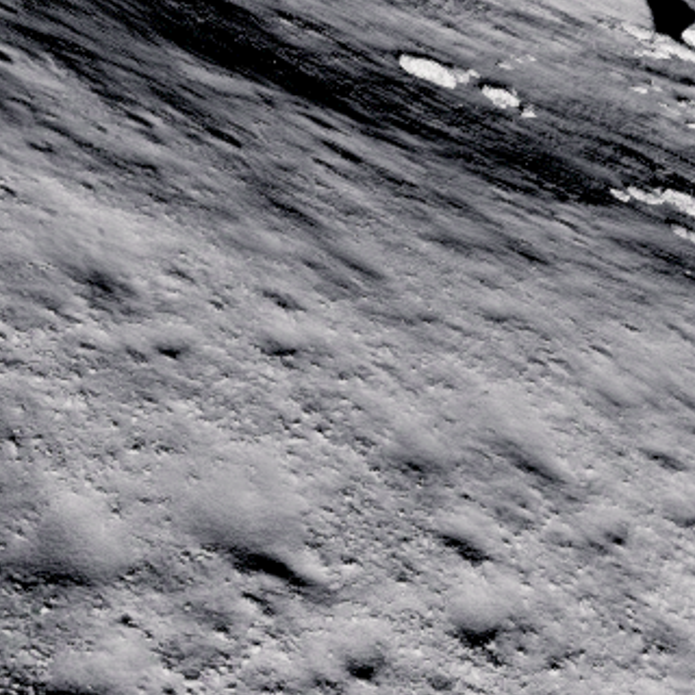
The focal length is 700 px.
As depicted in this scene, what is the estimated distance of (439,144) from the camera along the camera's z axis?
56.3 ft

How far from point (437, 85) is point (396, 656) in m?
19.3

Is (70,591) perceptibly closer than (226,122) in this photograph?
Yes

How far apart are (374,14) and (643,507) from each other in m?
23.4

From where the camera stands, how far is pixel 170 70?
14429mm

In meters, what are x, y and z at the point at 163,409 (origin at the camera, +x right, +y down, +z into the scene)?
(-1.94, 0.69, 7.31)

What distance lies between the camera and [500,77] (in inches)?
1036

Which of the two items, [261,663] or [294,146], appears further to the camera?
[294,146]

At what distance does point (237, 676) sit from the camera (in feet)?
17.9

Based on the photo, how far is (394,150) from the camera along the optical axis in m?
15.6

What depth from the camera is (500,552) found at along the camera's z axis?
7569mm

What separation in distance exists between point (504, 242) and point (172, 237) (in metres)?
6.77

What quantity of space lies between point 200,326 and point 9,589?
3.98 m

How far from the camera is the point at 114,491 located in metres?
6.33

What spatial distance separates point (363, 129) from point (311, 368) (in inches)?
347

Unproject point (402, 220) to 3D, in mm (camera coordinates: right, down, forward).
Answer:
(978, -2162, 12862)

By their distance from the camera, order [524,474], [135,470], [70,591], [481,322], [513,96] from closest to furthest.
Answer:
1. [70,591]
2. [135,470]
3. [524,474]
4. [481,322]
5. [513,96]

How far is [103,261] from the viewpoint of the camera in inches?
345

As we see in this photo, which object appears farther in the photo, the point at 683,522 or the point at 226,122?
the point at 226,122

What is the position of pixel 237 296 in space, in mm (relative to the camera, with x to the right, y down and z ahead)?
(-1434, -602, 9239)

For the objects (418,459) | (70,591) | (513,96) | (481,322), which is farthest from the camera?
(513,96)

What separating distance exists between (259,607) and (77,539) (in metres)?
1.70

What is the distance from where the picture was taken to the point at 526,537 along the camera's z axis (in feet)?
25.9
